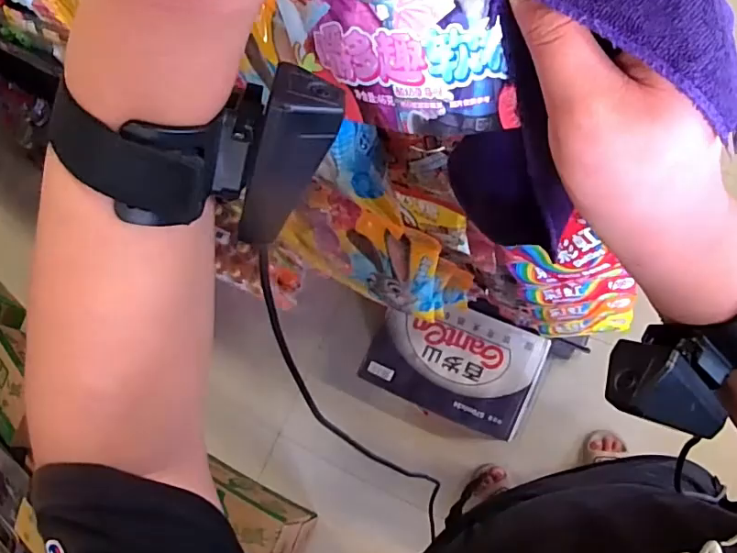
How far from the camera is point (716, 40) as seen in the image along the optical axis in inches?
5.52

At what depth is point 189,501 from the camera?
0.813 feet

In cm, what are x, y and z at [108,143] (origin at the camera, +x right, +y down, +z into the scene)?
(-8.3, -3.6, 15.8)

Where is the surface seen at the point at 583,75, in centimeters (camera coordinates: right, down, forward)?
(6.7, -6.3, 15.9)

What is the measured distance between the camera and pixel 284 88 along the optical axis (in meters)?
0.190

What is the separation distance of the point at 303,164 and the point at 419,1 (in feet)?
0.239

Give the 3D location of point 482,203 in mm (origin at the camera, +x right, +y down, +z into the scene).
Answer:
(62, -40, 299)

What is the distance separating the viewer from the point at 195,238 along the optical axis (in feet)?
0.694

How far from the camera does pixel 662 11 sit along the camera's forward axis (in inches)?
5.61

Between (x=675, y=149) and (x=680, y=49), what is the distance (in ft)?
0.109

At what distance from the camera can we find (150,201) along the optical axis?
0.567 feet

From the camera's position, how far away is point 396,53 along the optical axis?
20.1 centimetres

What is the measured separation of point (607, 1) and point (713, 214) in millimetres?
86

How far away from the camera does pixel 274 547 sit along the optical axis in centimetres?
128.0

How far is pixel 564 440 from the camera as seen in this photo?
1.299 m
